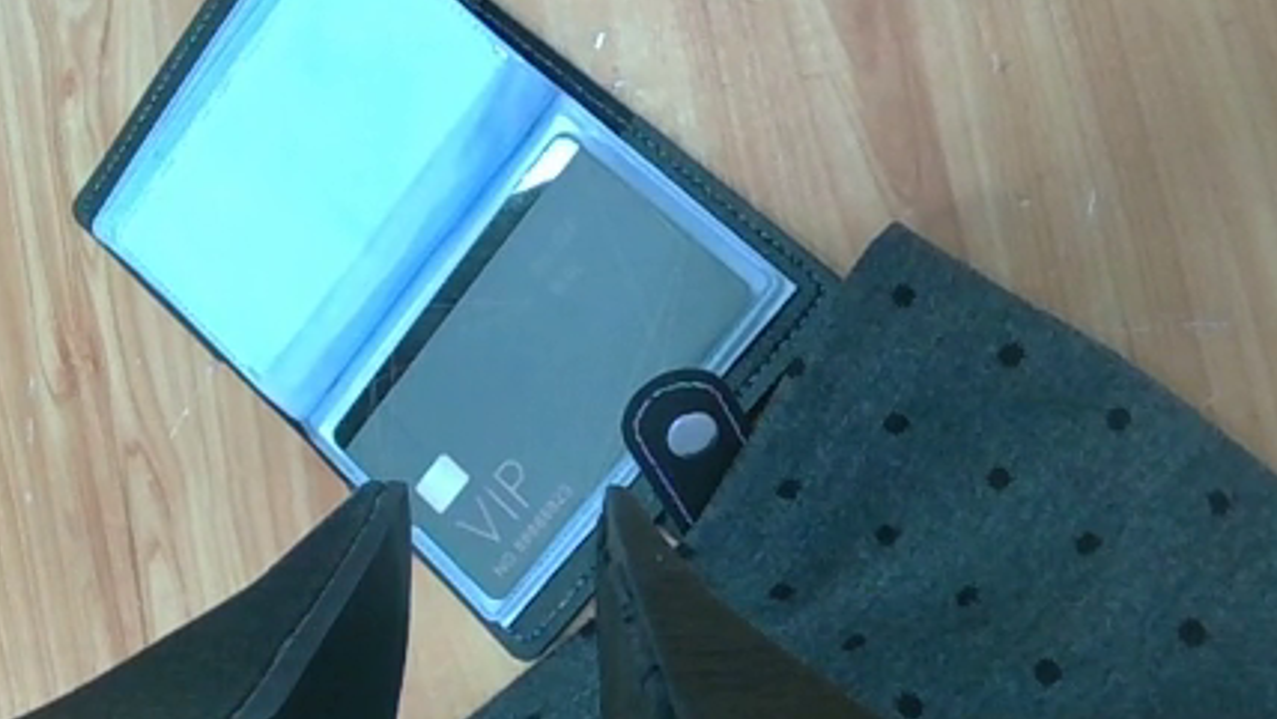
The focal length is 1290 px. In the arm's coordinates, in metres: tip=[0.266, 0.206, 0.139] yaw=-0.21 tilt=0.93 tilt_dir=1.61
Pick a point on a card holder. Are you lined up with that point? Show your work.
Card holder: pixel (401, 213)
Where the gripper would land if it went straight down: (661, 466)
Error right in the image ≈ -0.064 m
Error up in the image ≈ 0.052 m
Image right, in the arm's axes = (cos(yaw), sin(yaw)) = (cos(-0.21), sin(-0.21)) = (0.978, -0.208)
Image up, in the arm's axes = (-sin(yaw), cos(yaw)) = (0.208, 0.978)
Move = error right × image right + error up × image up = -0.064 × (0.978, -0.208) + 0.052 × (0.208, 0.978) = (-0.052, 0.064) m
New position = tip + move = (0.266, 0.206) + (-0.052, 0.064) = (0.214, 0.270) m
Distance to move = √((-0.052)² + 0.064²) = 0.082 m
Lined up (within 0.02 m)? 0.082 ≥ 0.02, so no
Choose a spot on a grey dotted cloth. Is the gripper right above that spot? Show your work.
Grey dotted cloth: pixel (998, 535)
Where the gripper would land if it went straight down: (661, 466)
Error right in the image ≈ 0.058 m
Error up in the image ≈ -0.011 m
Image right, in the arm's axes = (cos(yaw), sin(yaw)) = (cos(-0.21), sin(-0.21)) = (0.978, -0.208)
Image up, in the arm's axes = (-sin(yaw), cos(yaw)) = (0.208, 0.978)
Move = error right × image right + error up × image up = 0.058 × (0.978, -0.208) + (-0.011) × (0.208, 0.978) = (0.054, -0.023) m
New position = tip + move = (0.266, 0.206) + (0.054, -0.023) = (0.320, 0.183) m
Distance to move = √(0.054² + (-0.023)²) = 0.059 m
Lined up (within 0.02 m)? 0.059 ≥ 0.02, so no
